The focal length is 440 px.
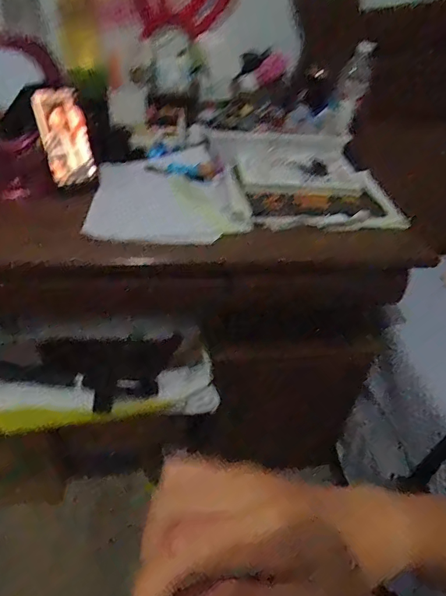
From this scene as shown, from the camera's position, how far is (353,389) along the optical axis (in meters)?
0.920

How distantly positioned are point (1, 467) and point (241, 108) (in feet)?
2.964

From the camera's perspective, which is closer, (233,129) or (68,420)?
(68,420)

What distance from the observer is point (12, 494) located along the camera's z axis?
3.149 ft

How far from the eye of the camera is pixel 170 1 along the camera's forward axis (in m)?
0.882

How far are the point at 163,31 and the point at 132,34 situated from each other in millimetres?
66

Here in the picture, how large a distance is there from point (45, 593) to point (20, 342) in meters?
0.559

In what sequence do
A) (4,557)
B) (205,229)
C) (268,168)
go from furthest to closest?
(4,557) > (268,168) > (205,229)

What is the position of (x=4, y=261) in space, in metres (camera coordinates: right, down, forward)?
(-0.392, -0.065, 0.791)

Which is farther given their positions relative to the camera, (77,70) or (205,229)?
(77,70)

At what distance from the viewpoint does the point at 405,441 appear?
2.663 ft

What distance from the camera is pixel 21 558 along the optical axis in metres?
0.941

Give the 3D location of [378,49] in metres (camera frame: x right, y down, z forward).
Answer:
(0.304, -0.485, 0.861)

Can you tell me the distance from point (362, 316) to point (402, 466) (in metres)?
0.286

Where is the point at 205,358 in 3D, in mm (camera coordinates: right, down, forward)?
(-33, 112, 811)

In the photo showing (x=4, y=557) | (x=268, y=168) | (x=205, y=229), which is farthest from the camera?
(x=4, y=557)

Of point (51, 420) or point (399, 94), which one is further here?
point (399, 94)

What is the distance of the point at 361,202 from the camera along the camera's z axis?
2.496 feet

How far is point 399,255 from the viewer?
2.378 ft

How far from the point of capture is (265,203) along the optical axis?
0.757 meters

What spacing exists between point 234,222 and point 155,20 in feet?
1.667

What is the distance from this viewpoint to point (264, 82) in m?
0.855

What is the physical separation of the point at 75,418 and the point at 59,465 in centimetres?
31.3
